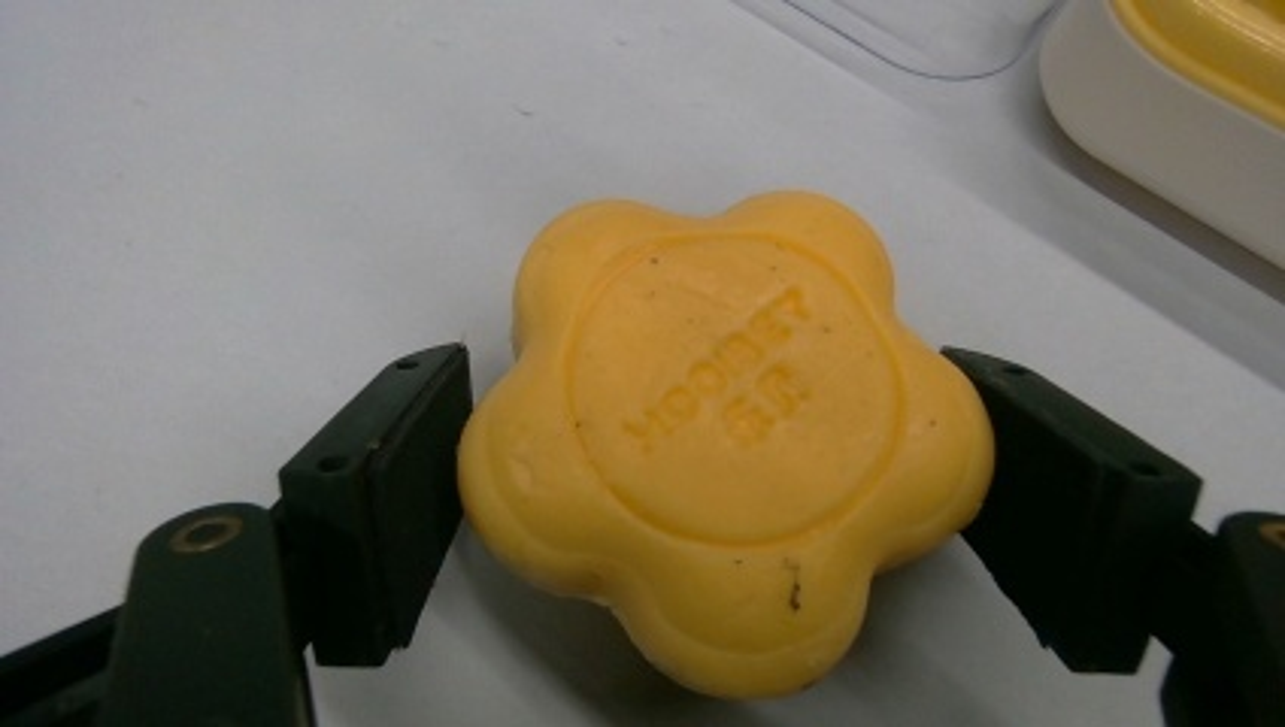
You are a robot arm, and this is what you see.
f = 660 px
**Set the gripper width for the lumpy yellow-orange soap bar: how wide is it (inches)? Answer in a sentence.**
From the image, the width of the lumpy yellow-orange soap bar is estimated at 2.1 inches.

